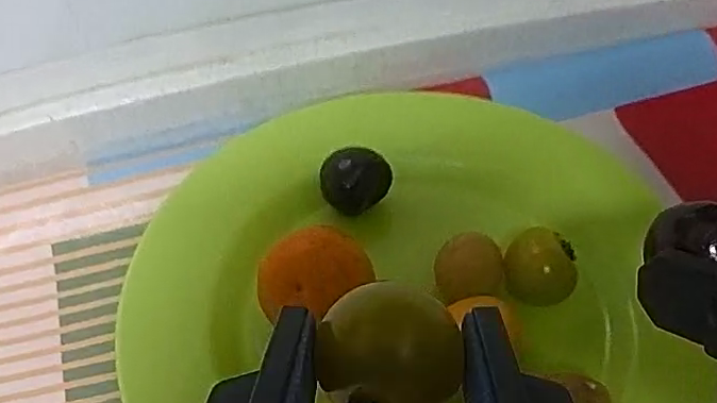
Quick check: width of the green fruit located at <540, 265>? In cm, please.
2.6 centimetres

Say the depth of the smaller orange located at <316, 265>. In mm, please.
210 millimetres

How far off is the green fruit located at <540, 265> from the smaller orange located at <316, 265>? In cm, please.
8.0 centimetres

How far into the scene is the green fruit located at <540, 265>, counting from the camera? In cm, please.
22.8 centimetres

